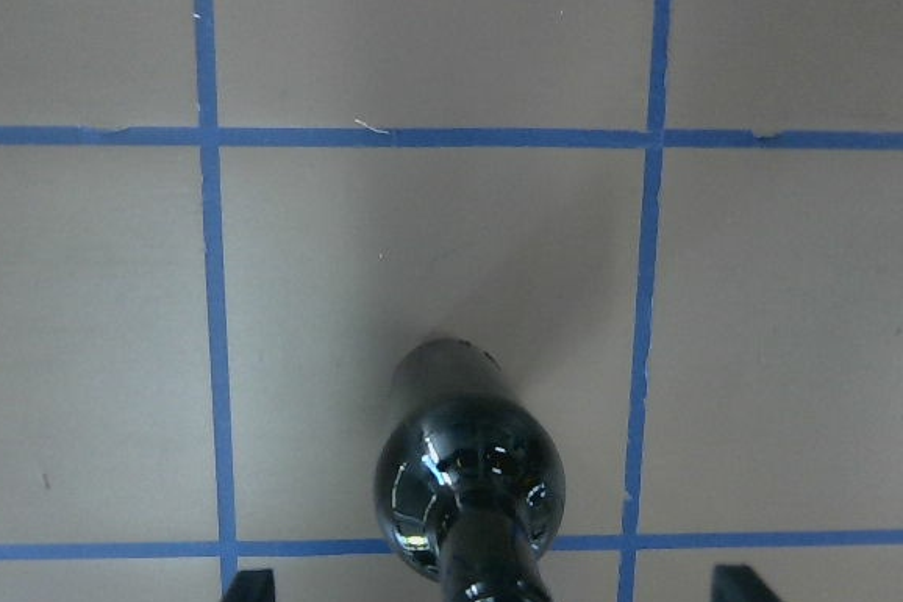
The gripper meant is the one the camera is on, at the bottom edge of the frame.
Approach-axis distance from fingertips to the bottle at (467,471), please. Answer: 0.091 meters
